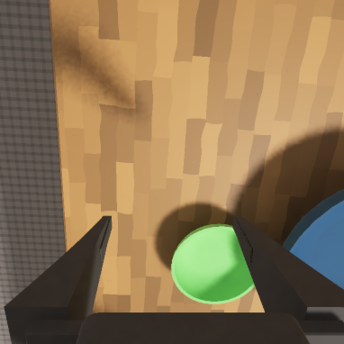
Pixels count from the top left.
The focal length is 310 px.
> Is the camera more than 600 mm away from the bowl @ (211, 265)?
Nope.
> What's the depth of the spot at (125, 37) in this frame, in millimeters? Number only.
244
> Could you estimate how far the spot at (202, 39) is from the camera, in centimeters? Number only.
24.8
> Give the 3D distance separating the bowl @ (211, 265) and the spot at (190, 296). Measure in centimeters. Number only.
3.8
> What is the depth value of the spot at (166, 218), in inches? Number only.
11.7
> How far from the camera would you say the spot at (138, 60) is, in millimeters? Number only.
250
